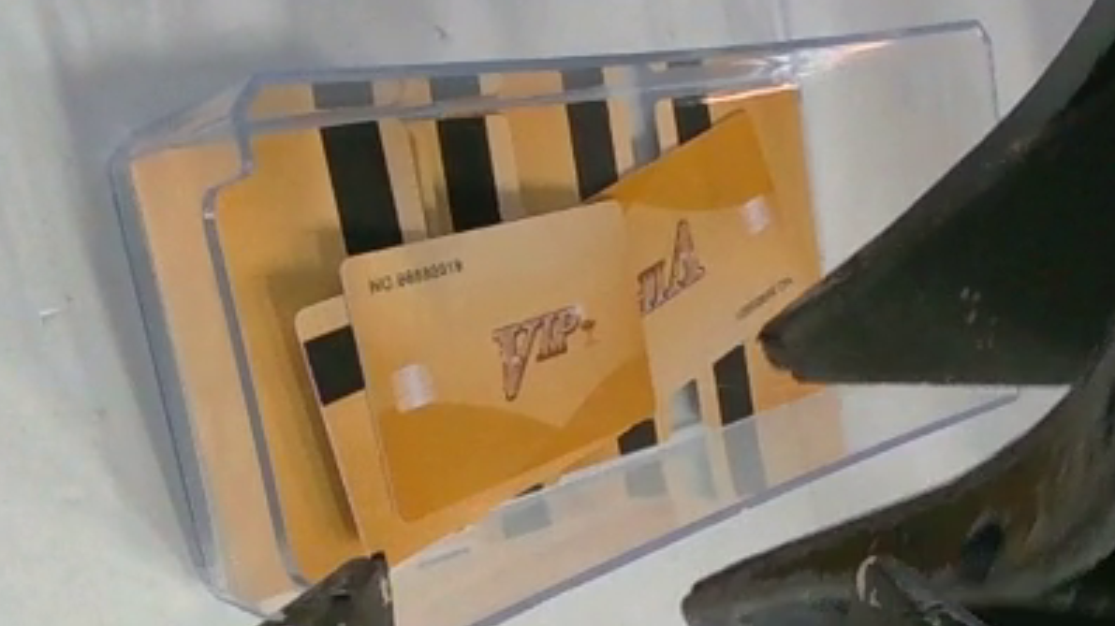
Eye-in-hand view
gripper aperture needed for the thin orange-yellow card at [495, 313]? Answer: Approx. 5.4 centimeters
